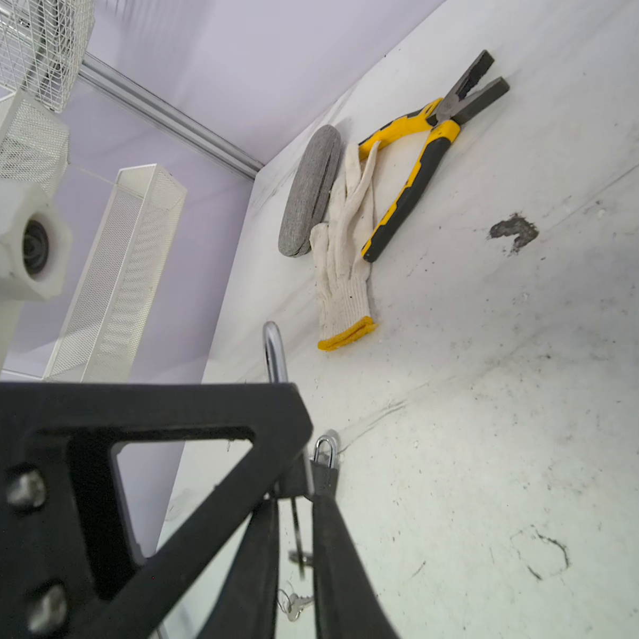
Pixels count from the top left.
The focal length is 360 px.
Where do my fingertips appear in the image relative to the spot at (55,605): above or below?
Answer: In the image, the fingertips are above the spot at (55,605).
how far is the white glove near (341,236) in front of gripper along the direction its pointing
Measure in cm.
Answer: I'd say 28.8 cm.
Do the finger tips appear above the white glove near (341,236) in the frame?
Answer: No.
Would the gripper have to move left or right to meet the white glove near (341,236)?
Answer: I'd say right.
